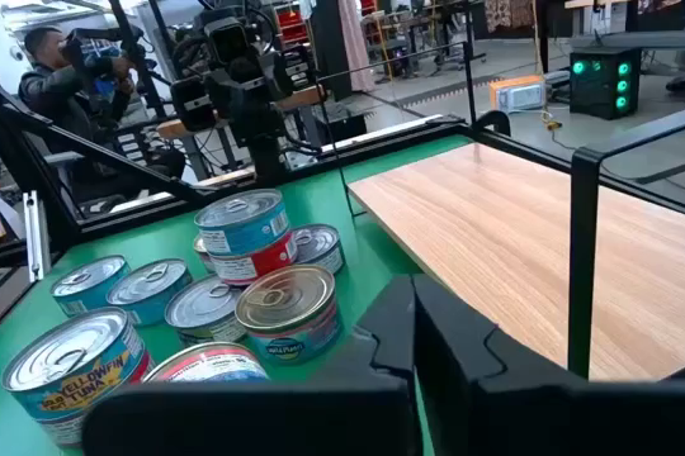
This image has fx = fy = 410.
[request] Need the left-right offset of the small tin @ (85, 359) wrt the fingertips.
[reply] left 213 mm
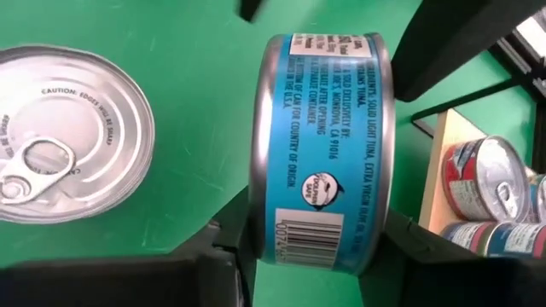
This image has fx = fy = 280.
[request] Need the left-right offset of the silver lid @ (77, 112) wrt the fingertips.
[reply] left 106 mm
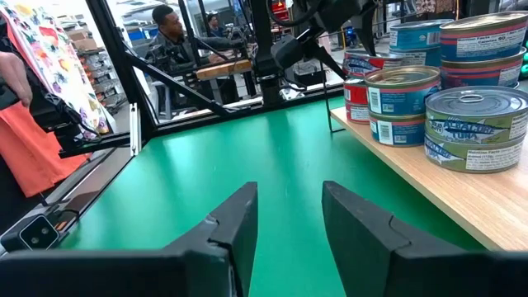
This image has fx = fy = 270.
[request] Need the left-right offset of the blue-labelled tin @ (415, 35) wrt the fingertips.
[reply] right 215 mm
